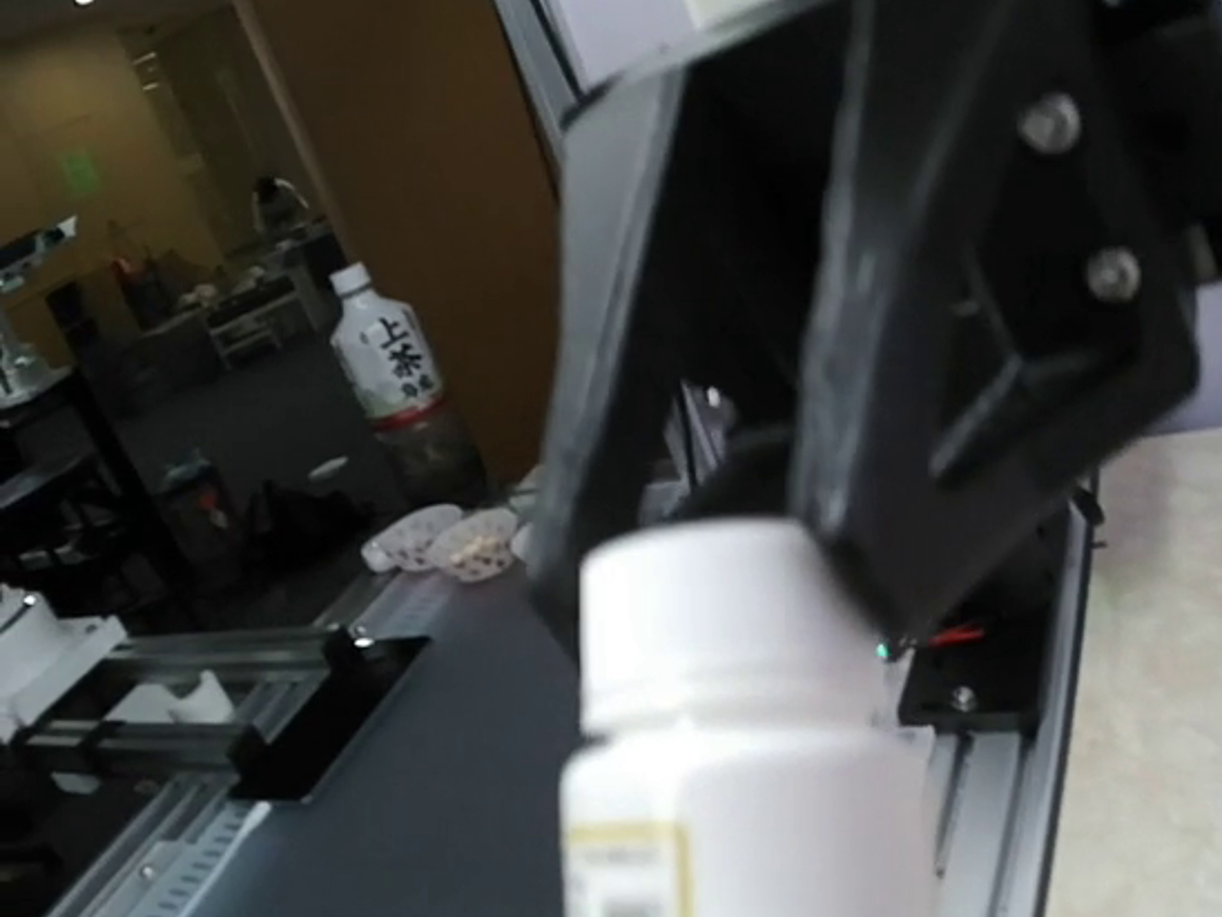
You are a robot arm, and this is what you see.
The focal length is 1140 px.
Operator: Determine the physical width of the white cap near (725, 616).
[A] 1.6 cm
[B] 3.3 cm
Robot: A
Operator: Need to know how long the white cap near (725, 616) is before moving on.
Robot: 2.5 cm
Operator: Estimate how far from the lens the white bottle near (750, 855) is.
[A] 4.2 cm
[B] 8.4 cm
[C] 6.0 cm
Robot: B
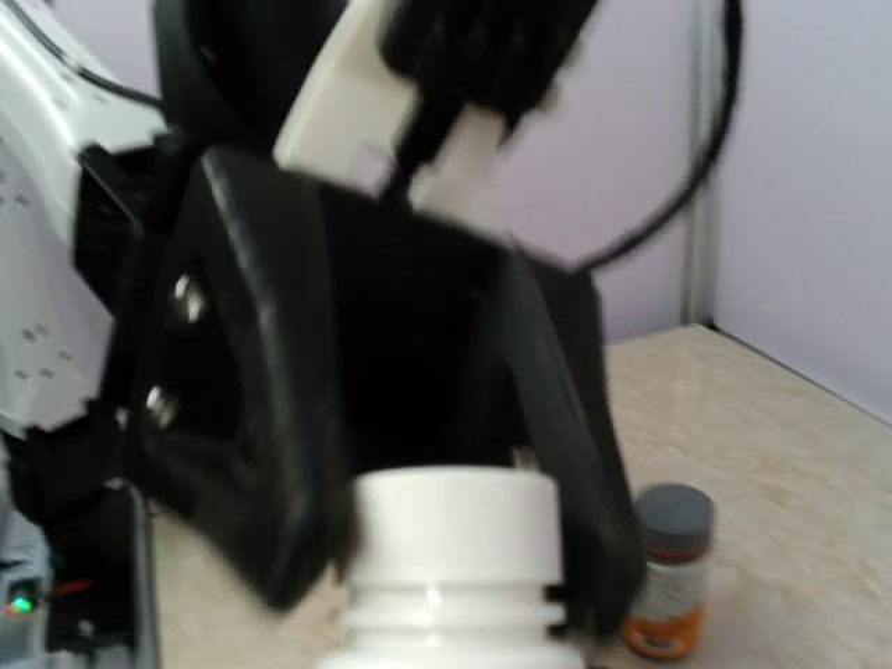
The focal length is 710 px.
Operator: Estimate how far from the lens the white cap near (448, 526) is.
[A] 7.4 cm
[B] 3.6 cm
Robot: A
